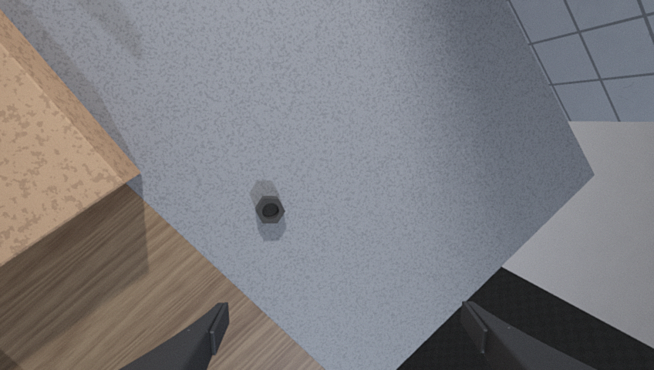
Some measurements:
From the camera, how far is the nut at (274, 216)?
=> About 22.2 centimetres.
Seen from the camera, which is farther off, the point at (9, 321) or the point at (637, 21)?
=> The point at (637, 21).
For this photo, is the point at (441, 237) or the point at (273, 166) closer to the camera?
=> The point at (273, 166).
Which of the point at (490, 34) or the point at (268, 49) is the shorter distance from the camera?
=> The point at (268, 49).
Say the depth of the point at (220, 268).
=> About 22.4 centimetres.
